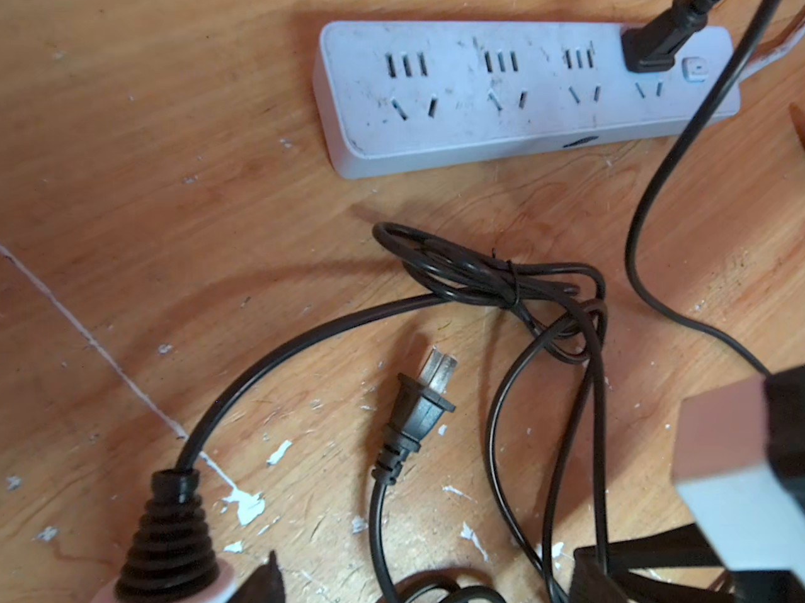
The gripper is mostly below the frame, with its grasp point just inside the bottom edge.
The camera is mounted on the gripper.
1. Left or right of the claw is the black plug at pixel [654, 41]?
Right
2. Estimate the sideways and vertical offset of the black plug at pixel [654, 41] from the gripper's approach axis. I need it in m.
Right 0.103 m, then up 0.116 m
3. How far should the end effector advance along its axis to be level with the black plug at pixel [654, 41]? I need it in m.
0.164 m
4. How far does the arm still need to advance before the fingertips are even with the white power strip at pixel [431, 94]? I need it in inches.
4.6 in
